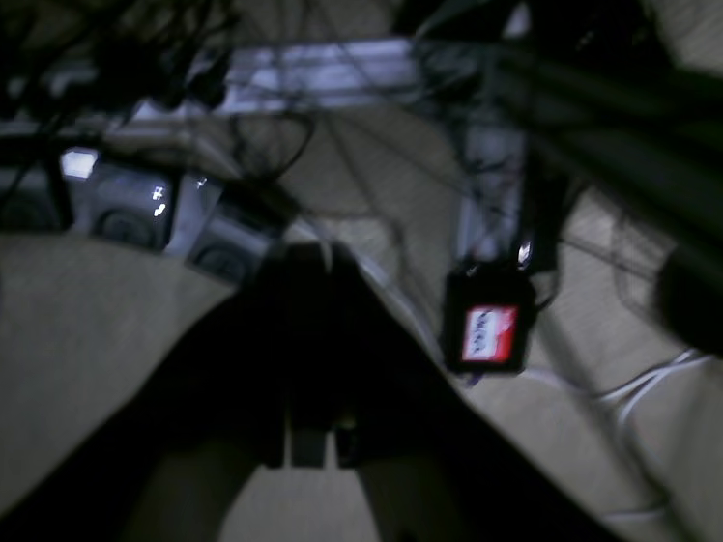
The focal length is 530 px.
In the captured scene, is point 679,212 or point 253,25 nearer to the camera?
point 679,212

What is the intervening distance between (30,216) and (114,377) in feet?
0.95

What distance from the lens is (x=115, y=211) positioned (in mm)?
583

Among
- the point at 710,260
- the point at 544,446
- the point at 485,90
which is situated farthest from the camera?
the point at 544,446

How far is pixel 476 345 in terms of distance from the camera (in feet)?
2.11

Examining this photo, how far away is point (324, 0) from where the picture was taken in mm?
520

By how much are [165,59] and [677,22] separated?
1.766ft

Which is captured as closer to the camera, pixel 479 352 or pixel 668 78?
pixel 668 78

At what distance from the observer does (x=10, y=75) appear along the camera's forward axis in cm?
45.7

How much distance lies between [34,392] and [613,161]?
859 millimetres

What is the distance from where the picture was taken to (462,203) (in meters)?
0.59

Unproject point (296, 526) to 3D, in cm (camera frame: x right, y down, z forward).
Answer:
(-11.5, 44.4, 89.6)

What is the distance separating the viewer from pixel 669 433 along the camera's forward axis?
85.0 centimetres

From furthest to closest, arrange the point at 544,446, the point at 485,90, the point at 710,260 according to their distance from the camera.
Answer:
the point at 544,446 > the point at 485,90 > the point at 710,260

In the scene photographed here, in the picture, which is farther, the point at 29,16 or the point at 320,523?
the point at 320,523

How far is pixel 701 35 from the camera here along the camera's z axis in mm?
613

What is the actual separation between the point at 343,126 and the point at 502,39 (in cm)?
18.9

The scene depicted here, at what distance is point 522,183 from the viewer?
21.72 inches

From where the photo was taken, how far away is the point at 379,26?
53.0cm

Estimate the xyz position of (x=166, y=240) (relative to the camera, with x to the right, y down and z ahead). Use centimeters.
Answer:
(-23.4, -3.7, 60.9)

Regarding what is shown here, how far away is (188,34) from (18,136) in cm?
22.0

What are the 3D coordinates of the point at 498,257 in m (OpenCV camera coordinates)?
(0.148, -0.015, 0.602)

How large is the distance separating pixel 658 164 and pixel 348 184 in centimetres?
40.1
